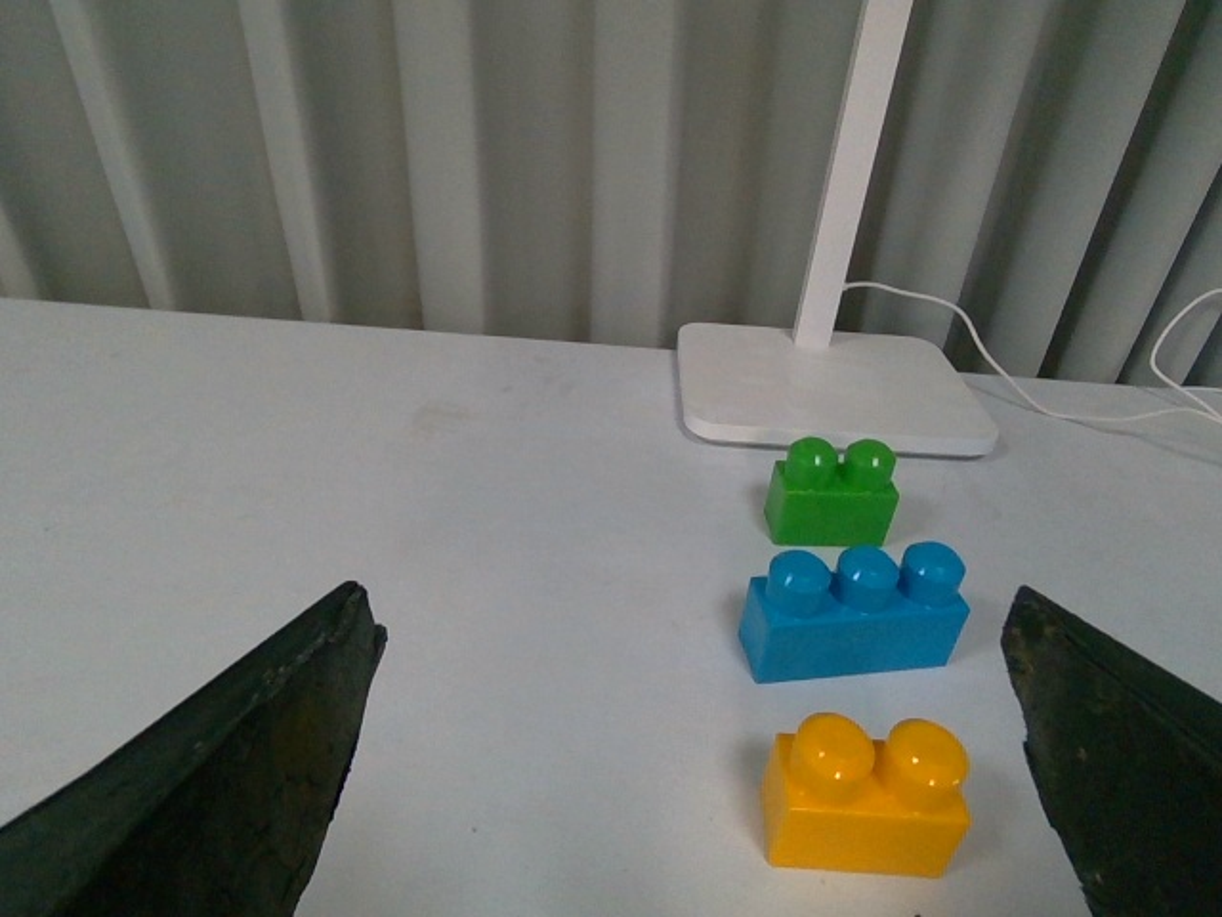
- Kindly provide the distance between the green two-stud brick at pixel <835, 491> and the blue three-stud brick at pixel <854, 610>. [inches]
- approximately 3.6 in
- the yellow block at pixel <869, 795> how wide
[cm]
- approximately 6.7 cm
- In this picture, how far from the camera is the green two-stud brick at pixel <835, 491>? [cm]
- approximately 40.5 cm
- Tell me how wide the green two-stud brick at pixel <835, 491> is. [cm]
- approximately 6.7 cm
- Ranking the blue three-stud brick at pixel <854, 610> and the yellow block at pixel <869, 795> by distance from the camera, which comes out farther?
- the blue three-stud brick
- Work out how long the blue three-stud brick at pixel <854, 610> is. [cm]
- approximately 9.9 cm
